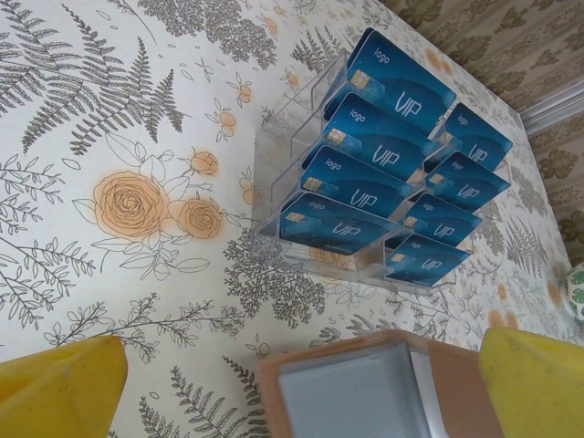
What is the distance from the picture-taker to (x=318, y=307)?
256 millimetres

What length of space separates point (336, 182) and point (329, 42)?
231 mm

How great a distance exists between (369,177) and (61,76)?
19.1cm

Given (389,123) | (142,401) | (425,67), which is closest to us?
(142,401)

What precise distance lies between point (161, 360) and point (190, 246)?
64mm

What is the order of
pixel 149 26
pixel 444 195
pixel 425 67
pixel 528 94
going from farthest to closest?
1. pixel 528 94
2. pixel 425 67
3. pixel 444 195
4. pixel 149 26

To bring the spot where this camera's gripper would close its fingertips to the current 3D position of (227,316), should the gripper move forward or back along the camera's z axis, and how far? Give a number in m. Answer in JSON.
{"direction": "forward", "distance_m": 0.119}

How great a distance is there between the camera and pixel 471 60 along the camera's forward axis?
639 mm

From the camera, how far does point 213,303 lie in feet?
0.689

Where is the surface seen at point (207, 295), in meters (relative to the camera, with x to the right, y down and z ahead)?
(-0.052, 0.044, 0.209)

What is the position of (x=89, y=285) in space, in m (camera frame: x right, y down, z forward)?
(-0.101, 0.032, 0.174)

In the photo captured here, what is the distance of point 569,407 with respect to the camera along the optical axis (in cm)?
6.5

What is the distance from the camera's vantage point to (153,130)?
0.729 ft

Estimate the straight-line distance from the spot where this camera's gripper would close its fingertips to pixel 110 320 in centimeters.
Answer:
12.4

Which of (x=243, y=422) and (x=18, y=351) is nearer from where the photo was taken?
(x=18, y=351)

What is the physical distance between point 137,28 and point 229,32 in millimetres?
80

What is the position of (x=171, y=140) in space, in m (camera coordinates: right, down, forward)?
(-0.080, -0.051, 0.228)

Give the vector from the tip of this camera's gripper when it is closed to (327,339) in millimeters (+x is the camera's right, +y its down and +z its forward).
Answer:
(21, 51, 158)

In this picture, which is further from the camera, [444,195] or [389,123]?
[444,195]

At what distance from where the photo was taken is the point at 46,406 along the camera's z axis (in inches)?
2.64

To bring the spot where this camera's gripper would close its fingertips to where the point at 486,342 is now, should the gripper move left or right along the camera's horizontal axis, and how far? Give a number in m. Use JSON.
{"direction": "right", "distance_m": 0.048}

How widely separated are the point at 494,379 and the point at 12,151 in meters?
0.219

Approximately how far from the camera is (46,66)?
0.195m

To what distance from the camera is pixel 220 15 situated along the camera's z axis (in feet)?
0.961

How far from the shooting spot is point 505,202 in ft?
1.792

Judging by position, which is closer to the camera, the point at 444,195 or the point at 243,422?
the point at 243,422

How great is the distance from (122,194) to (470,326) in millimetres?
354
